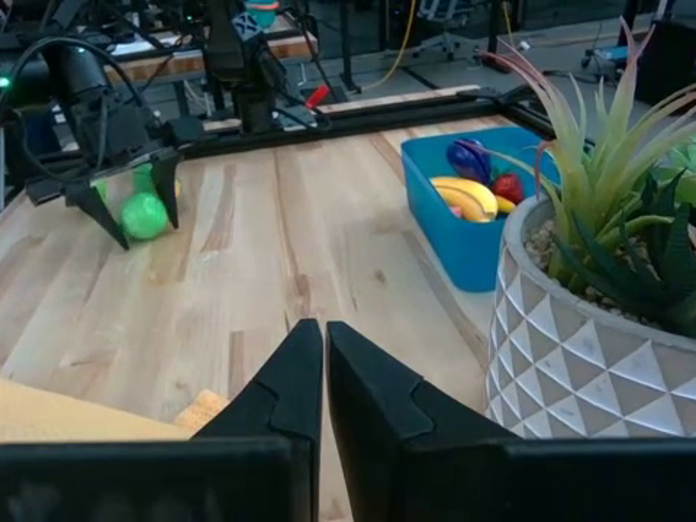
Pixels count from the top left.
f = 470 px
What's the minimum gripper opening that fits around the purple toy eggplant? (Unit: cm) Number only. 3.7
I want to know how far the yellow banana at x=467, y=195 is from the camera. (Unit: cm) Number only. 44.2
